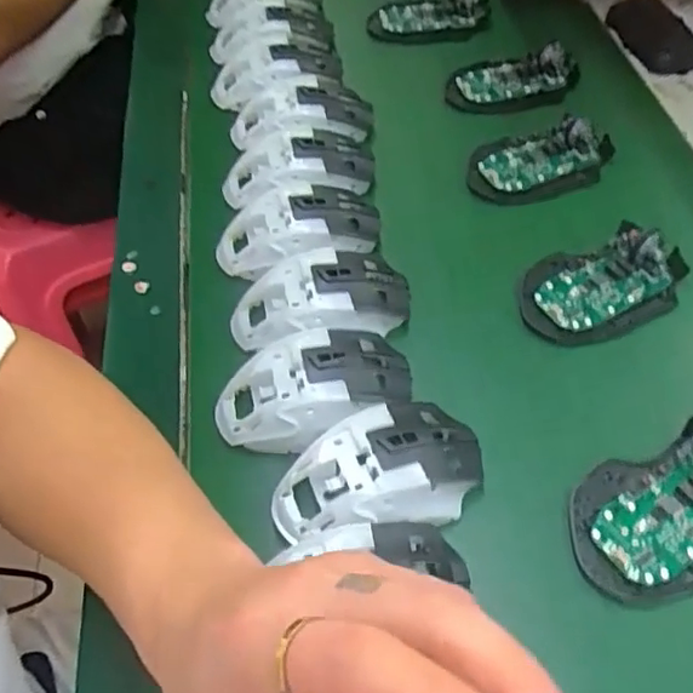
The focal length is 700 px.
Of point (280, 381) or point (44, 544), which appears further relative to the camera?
point (280, 381)

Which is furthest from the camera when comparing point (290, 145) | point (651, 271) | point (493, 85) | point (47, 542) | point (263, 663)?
point (493, 85)

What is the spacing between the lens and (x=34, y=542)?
339mm

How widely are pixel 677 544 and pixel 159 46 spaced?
0.640 m

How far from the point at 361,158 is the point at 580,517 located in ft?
1.034

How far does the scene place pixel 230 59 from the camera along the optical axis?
630mm

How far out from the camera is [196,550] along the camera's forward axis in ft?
0.945

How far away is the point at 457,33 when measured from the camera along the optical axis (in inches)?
26.15

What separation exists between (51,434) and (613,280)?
0.355 m

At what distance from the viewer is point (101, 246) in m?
0.882

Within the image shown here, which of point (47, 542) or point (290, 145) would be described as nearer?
point (47, 542)

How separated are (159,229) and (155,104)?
0.185m

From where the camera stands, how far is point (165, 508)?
12.19 inches

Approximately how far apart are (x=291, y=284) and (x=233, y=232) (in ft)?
0.257

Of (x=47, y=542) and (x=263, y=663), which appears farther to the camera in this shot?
(x=47, y=542)

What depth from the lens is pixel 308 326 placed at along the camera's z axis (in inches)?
17.02

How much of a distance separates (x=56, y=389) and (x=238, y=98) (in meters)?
0.350

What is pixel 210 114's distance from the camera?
0.625 metres

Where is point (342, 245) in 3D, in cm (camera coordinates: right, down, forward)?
(-0.3, -6.8, 47.3)

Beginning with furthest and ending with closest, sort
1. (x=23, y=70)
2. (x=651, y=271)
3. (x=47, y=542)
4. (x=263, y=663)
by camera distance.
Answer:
1. (x=23, y=70)
2. (x=651, y=271)
3. (x=47, y=542)
4. (x=263, y=663)

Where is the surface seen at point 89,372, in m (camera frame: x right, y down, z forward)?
(-0.138, 0.014, 0.374)

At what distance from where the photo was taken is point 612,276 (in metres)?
0.467

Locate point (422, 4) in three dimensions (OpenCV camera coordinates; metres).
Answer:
(0.073, -0.330, 0.674)
